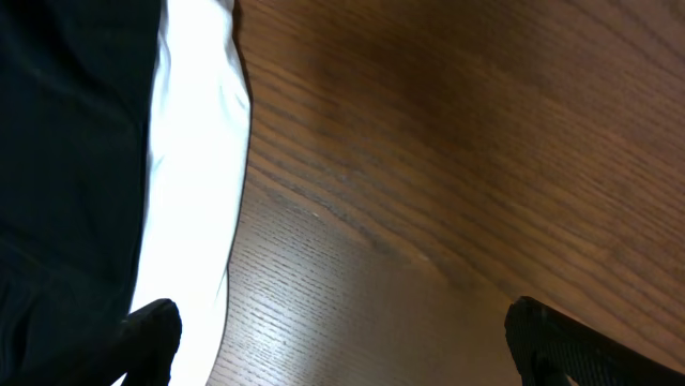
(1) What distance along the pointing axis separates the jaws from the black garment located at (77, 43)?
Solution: Approx. 148 millimetres.
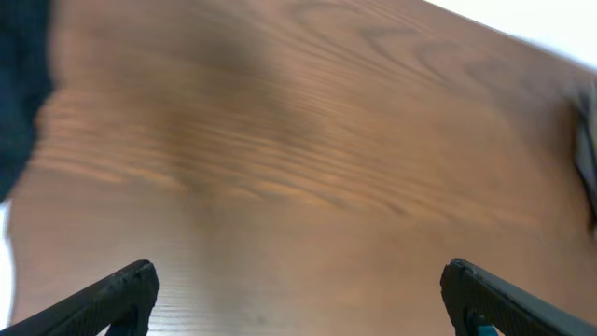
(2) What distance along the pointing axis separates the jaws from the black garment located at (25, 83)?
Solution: Approx. 212 millimetres.
